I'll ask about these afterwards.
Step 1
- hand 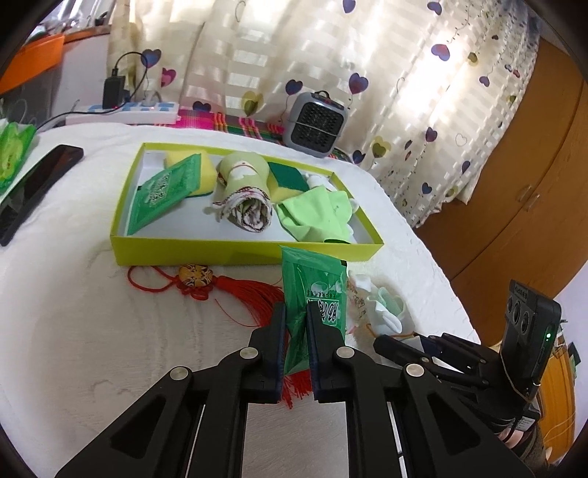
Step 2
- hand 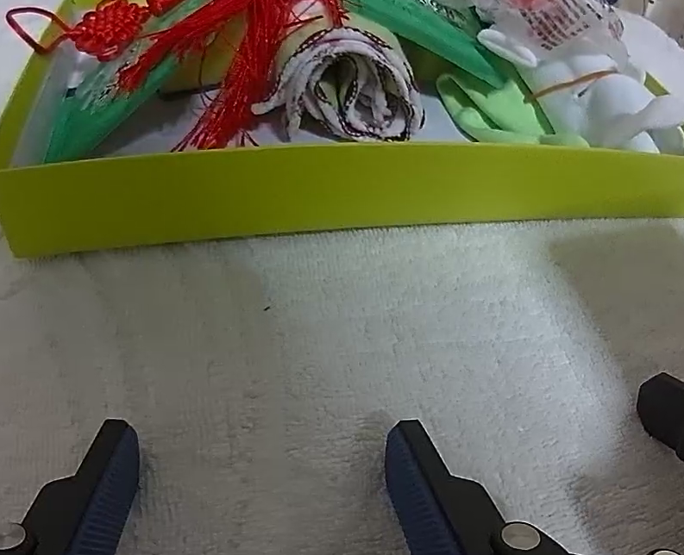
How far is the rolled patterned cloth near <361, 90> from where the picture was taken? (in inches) 6.8 in
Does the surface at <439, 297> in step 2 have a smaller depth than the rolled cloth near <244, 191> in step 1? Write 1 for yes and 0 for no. 1
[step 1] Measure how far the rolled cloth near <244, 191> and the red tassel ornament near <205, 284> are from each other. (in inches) 3.3 in
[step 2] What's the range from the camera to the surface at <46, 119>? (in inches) 6.7 in
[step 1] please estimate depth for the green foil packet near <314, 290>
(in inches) 5.3 in
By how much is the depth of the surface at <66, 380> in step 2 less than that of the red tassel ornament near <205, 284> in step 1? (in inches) 1.7 in
